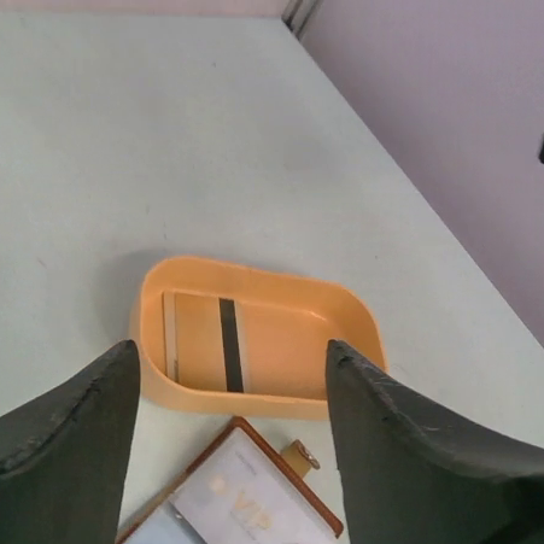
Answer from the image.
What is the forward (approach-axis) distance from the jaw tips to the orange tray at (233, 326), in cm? 15.2
